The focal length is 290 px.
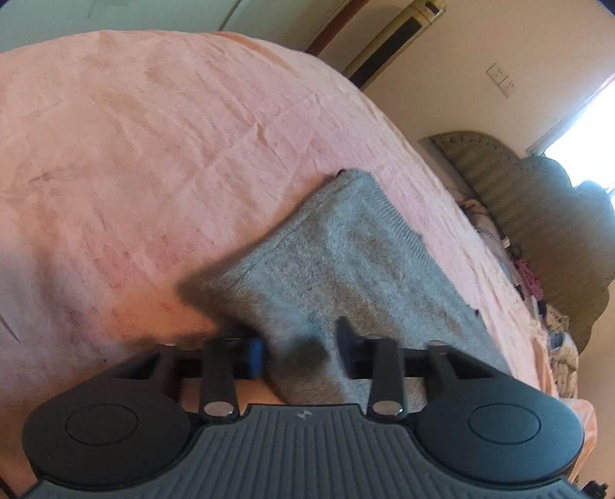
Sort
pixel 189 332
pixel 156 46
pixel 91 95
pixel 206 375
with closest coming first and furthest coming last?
pixel 206 375
pixel 189 332
pixel 91 95
pixel 156 46

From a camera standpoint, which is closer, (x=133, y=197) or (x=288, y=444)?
(x=288, y=444)

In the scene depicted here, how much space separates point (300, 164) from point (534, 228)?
5.167 ft

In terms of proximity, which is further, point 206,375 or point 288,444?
point 206,375

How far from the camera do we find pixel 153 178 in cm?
15.5

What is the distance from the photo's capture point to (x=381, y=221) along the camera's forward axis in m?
0.282

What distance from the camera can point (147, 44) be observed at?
220mm

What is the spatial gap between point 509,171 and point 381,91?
0.758 m

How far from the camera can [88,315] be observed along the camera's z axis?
0.322 feet

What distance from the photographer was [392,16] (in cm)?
98.3

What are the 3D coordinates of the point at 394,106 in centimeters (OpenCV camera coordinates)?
(44.3, -72.6, 121.7)

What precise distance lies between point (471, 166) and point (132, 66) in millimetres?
1454

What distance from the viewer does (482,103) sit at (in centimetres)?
104.4

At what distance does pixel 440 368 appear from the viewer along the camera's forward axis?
7.6cm

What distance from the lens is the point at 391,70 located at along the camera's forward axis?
110.8cm

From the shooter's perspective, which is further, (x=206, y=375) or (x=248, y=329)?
(x=248, y=329)

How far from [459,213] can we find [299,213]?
0.585 meters

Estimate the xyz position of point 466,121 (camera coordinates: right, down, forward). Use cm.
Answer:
(78.8, -65.0, 112.1)

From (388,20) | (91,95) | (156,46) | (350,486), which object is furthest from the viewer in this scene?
(388,20)

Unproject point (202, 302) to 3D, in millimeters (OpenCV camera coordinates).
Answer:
(-52, 24, 140)

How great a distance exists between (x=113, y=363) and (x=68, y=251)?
57 millimetres

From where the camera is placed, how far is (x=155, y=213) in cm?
14.6

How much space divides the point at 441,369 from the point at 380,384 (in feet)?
0.071
